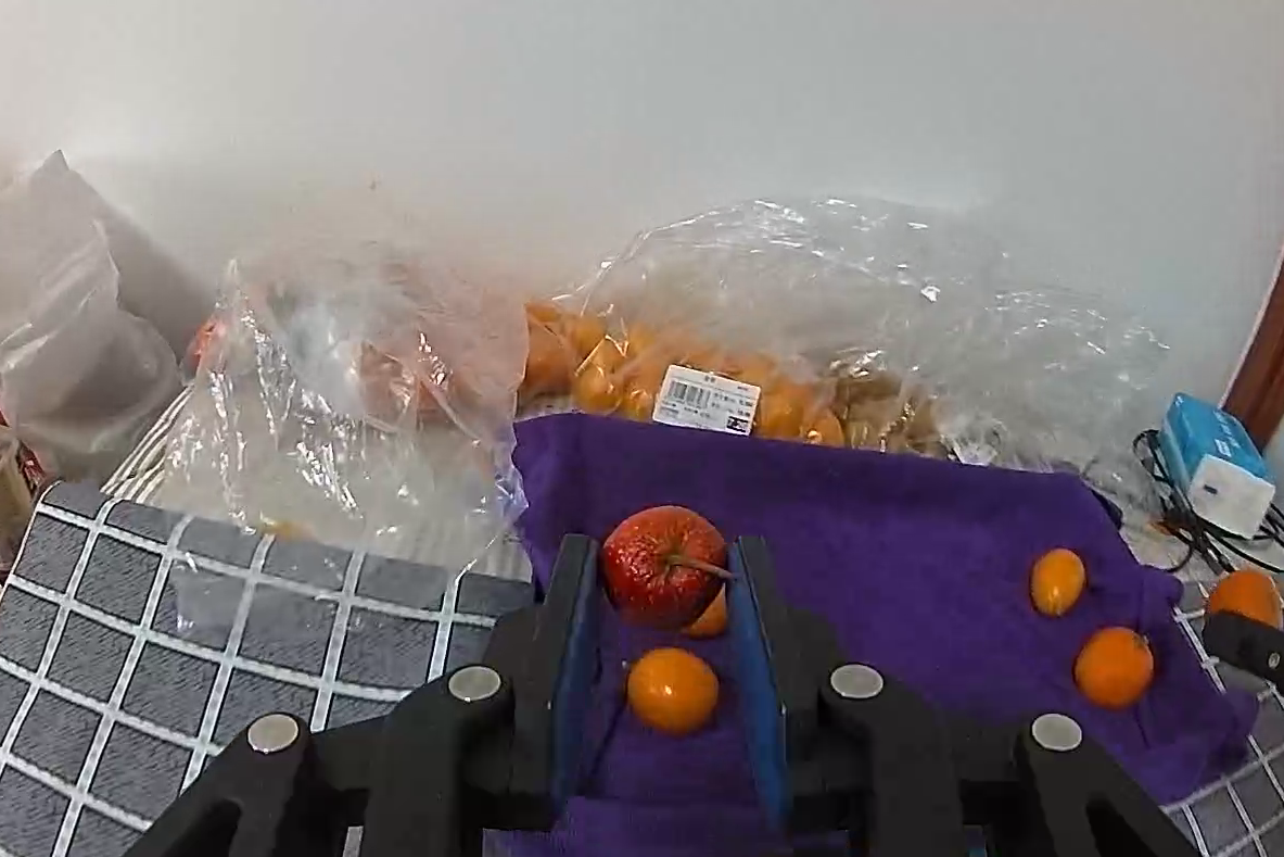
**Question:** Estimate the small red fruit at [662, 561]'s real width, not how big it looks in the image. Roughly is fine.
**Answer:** 2 cm

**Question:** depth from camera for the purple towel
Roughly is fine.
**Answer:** 33 cm

